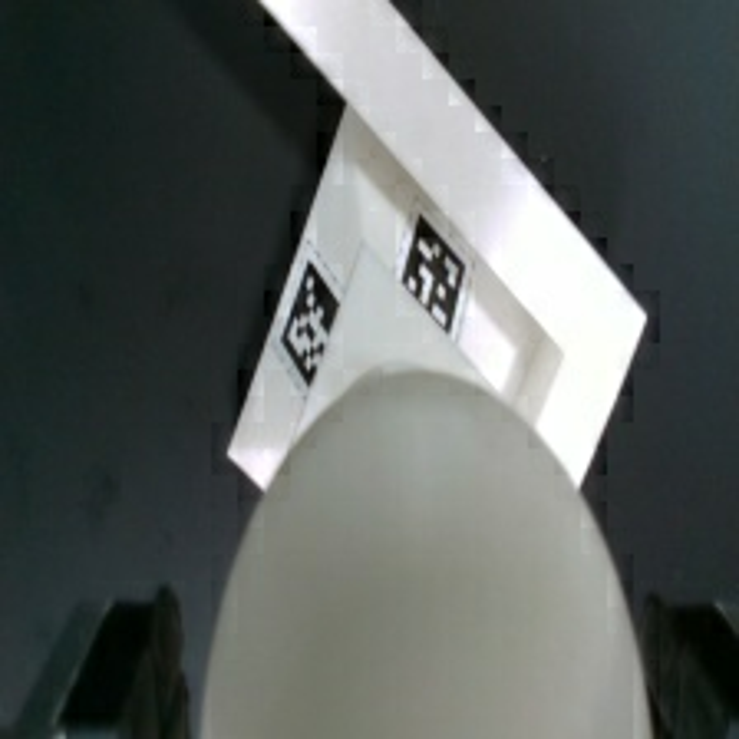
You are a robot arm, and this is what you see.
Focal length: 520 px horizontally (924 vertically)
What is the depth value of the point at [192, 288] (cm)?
About 19.9 cm.
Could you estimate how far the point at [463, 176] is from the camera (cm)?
About 16.7 cm.
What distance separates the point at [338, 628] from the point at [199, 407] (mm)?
About 156 mm.
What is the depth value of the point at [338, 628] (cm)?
About 6.3 cm.
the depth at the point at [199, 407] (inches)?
About 8.1 in.
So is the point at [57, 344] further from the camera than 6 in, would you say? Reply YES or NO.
YES.
